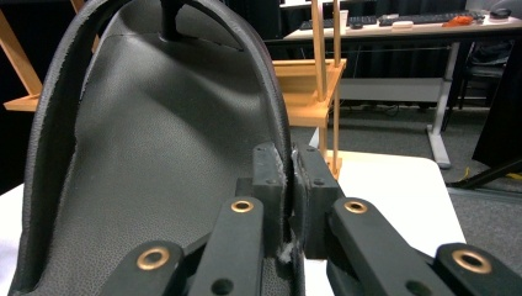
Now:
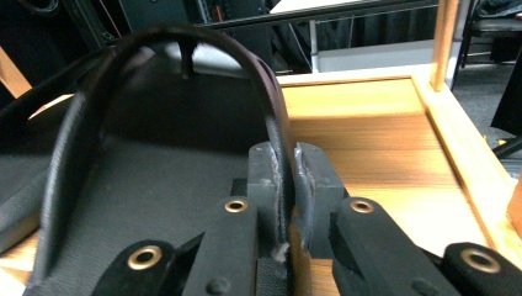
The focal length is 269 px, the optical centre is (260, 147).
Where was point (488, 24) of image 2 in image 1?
[478, 70]
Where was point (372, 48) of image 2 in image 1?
[374, 80]
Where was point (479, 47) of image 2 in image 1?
[476, 92]
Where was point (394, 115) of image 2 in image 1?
[310, 75]
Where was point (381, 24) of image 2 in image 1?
[385, 60]
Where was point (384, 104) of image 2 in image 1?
[309, 71]
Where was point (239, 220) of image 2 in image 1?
on the gripper
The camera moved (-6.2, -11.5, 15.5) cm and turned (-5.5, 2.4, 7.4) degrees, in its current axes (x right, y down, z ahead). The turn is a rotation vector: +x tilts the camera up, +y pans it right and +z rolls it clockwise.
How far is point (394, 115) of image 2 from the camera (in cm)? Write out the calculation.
In image 1: (310, 75)
Lens distortion: small
With the camera's turn undone = (310, 75) rotated by (5.5, -2.4, -7.4) degrees = (288, 42)
Shift in x = 288 - 394 = -106 px
Pixels from centre = 288 - 260 = 28 px
Depth = (focal length × move right - pixels from centre × move ahead) / shift = (269 × (-6.2) - 28 × 15.5) / (-106) = (-1667.8 - 434) / (-106) = -2101.8 / (-106) = 19.8 cm
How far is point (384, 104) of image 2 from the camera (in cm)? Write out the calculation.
In image 1: (309, 71)
Lens distortion: small
With the camera's turn undone = (309, 71) rotated by (5.5, -2.4, -7.4) degrees = (287, 38)
Shift in x = 287 - 384 = -97 px
Pixels from centre = 287 - 260 = 27 px
Depth = (focal length × move right - pixels from centre × move ahead) / shift = (269 × (-6.2) - 27 × 15.5) / (-97) = (-1667.8 - 418.5) / (-97) = -2086.3 / (-97) = 21.5 cm
